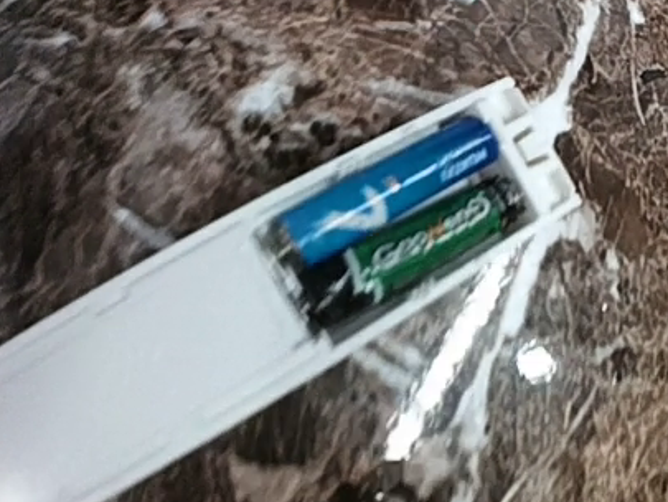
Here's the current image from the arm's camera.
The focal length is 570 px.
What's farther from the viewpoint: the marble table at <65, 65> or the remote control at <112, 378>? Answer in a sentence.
It would be the marble table.
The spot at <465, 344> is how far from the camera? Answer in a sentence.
It's 11.7 cm away.
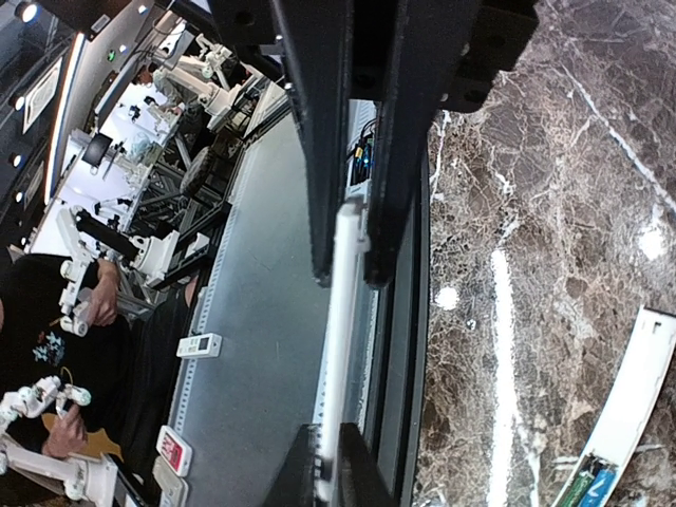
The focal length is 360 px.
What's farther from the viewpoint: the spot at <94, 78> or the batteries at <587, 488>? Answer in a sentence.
It would be the spot at <94, 78>.
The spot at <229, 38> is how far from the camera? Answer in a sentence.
It's 11.1 cm away.
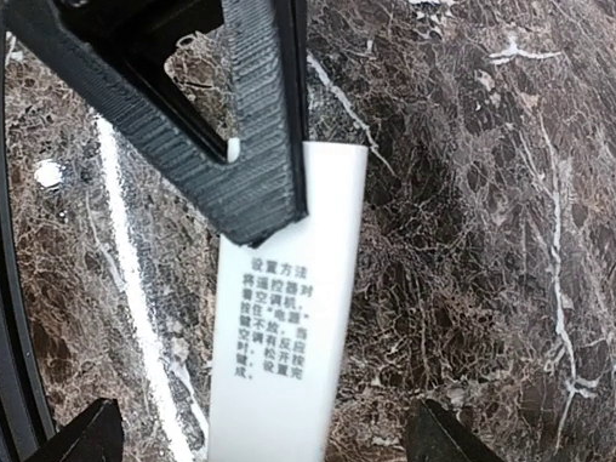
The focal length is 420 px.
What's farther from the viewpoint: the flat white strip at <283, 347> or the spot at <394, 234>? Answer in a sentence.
It would be the spot at <394, 234>.
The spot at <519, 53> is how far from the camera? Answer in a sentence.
It's 25.8 cm away.
